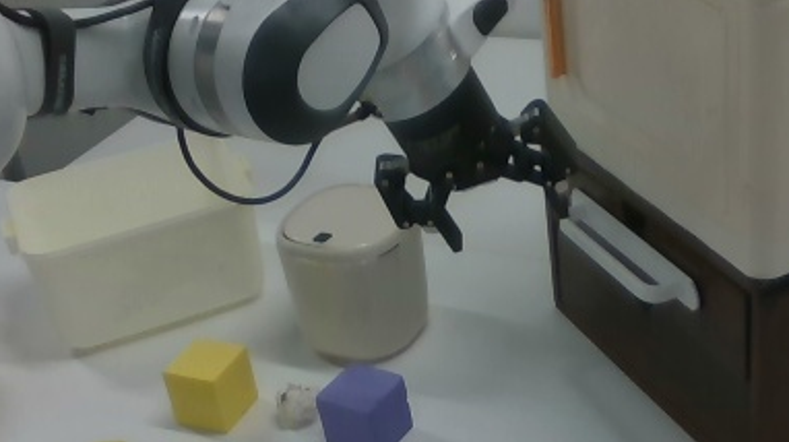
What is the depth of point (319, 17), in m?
0.739
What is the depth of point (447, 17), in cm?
83.6
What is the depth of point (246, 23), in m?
0.735
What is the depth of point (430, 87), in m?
0.840
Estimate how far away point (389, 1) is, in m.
0.792
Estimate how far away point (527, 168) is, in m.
0.933
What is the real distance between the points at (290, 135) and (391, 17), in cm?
10.7
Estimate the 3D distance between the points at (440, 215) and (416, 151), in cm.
10.3
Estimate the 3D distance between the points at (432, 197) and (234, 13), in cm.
25.5
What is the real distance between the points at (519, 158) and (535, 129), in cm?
4.9
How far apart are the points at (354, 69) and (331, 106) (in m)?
0.027
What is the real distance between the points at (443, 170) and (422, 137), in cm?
5.7
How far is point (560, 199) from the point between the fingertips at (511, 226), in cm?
5.3
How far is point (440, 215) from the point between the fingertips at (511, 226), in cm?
5.8
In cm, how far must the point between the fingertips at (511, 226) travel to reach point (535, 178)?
6.8
